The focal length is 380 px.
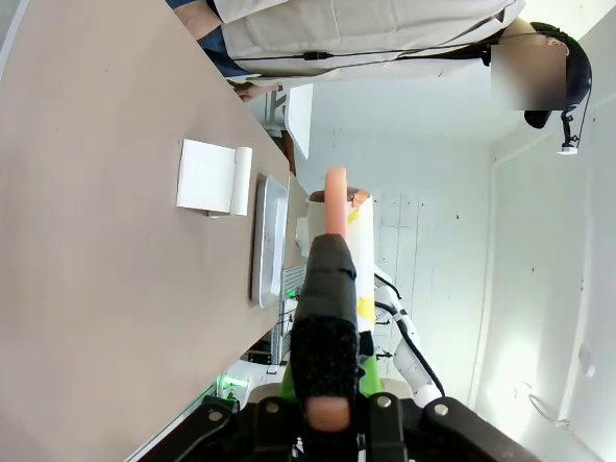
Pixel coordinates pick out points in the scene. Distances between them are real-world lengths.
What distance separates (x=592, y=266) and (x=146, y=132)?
8.373 feet

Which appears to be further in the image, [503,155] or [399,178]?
[399,178]

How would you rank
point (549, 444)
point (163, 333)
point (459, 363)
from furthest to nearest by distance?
point (459, 363), point (549, 444), point (163, 333)

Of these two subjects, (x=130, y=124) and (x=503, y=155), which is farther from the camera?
(x=503, y=155)

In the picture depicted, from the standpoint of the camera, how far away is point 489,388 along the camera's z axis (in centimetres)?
328.6

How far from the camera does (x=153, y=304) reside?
1.560ft

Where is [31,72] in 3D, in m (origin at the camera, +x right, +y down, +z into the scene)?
(-0.224, -0.131, 0.230)

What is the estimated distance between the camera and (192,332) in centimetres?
60.6

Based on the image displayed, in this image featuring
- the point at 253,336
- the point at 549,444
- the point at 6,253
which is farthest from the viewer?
the point at 549,444

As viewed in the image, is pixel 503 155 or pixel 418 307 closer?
pixel 503 155

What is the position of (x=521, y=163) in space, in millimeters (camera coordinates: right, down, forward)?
(1912, -612, 2983)

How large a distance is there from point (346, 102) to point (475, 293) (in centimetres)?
232.5

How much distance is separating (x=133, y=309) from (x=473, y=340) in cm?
393.7

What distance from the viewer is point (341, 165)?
398.5 centimetres

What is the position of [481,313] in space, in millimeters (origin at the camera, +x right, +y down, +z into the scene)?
(1830, 860, 3651)

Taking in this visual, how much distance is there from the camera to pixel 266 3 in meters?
0.649

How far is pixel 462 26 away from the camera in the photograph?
669 millimetres

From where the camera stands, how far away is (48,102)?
0.257 meters

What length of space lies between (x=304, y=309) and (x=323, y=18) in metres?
0.744

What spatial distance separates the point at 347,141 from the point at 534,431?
3304mm

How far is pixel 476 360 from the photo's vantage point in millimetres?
3635

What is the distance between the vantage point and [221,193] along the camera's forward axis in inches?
22.27

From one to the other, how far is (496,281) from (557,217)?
1230mm
